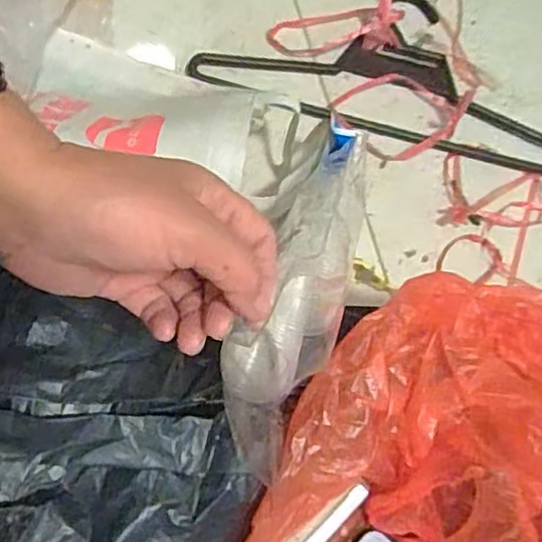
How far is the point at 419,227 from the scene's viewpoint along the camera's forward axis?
662mm

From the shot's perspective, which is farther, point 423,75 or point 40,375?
point 423,75

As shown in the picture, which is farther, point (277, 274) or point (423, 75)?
point (423, 75)

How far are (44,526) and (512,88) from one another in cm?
62.1

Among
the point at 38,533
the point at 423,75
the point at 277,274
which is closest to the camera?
the point at 277,274

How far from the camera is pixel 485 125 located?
707 mm

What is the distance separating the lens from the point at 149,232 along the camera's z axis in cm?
24.5

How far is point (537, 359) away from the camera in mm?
446

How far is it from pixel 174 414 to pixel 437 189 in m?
0.384

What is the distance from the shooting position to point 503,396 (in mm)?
412

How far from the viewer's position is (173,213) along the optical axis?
0.812 feet

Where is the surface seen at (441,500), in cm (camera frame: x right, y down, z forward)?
(11.9, 16.3, 48.7)

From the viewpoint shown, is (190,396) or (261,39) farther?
(261,39)

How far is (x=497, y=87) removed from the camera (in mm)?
725

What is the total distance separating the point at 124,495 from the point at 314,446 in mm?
123

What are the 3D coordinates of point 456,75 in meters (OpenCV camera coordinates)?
(0.191, -0.205, 0.722)

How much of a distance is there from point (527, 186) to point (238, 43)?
0.328 m

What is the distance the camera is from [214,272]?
26.3 centimetres

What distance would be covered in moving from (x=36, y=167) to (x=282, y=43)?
52.2cm

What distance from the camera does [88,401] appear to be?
1.328ft

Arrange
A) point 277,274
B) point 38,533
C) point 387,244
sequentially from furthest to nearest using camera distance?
point 387,244, point 38,533, point 277,274

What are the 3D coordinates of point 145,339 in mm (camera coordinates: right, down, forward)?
(-85, 46, 435)

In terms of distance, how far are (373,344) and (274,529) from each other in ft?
0.436
